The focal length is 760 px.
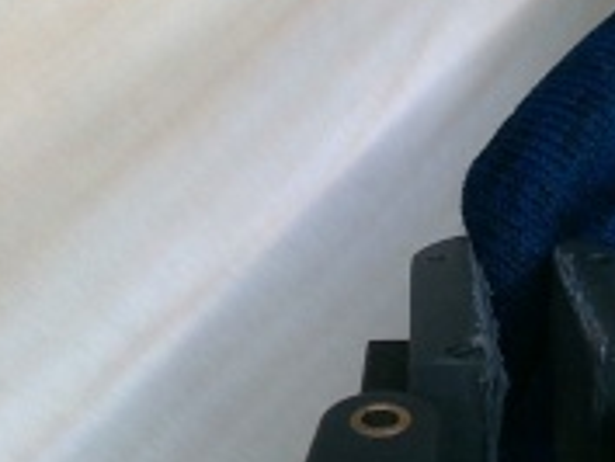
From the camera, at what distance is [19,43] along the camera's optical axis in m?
0.20

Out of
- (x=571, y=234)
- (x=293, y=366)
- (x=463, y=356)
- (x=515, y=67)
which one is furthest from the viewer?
(x=515, y=67)

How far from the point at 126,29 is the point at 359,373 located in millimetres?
104

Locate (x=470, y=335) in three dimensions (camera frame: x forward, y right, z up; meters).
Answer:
(0.080, 0.018, -0.011)

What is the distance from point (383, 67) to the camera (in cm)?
19.2

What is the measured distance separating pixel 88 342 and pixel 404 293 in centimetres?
6.9

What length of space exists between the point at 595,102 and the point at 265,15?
115mm

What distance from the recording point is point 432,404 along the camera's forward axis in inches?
3.06

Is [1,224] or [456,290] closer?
[456,290]

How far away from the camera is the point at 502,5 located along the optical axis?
197mm

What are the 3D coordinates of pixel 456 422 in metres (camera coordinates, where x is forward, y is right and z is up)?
(0.078, 0.016, -0.020)

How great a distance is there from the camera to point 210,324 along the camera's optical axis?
172 millimetres

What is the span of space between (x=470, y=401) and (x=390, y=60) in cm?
13.1

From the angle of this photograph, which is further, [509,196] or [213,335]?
[213,335]

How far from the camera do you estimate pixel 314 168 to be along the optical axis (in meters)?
0.18

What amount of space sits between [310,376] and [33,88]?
0.319 ft

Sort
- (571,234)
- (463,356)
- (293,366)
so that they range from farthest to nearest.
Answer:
(293,366) → (571,234) → (463,356)

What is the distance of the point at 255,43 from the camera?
197mm

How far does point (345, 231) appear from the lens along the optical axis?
0.18 metres

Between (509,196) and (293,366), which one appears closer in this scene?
(509,196)

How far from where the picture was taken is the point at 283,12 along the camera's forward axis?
0.654 feet

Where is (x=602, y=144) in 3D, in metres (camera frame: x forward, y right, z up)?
(0.103, 0.042, 0.013)

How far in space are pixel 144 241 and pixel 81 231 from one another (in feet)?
0.05
